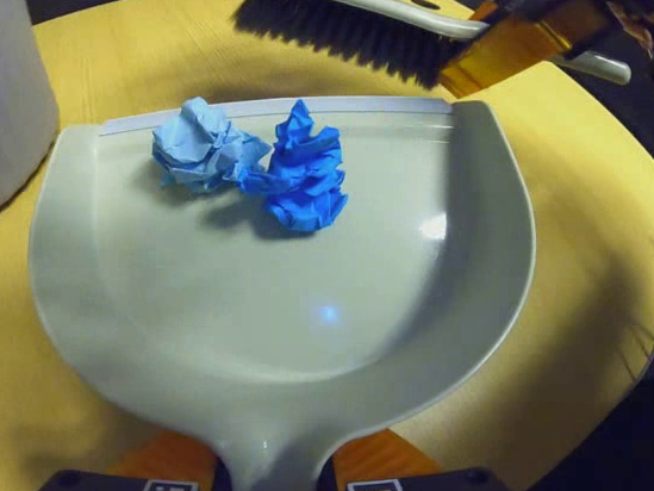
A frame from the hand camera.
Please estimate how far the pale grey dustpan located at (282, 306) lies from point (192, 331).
4 cm
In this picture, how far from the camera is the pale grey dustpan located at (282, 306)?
15 cm
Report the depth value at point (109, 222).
15 cm
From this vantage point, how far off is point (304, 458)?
9 cm
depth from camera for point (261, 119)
16 cm
